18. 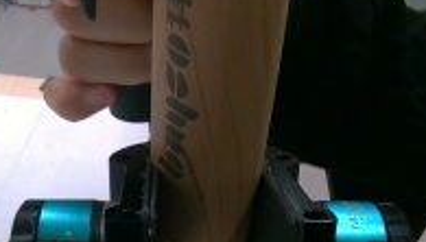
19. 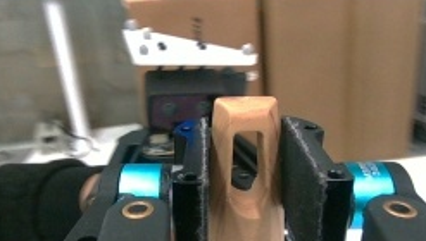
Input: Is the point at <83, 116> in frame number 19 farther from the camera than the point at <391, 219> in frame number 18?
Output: Yes.
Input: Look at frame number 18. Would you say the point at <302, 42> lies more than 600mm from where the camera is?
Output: No.
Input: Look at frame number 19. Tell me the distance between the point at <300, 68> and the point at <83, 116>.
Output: 1275mm.
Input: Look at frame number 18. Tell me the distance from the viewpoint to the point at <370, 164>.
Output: 322mm.
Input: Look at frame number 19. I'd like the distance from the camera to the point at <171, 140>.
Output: 215mm.
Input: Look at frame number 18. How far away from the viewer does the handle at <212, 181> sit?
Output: 89mm.
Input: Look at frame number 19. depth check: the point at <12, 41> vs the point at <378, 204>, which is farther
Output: The point at <12, 41>.
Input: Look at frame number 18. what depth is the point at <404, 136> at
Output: 308mm.
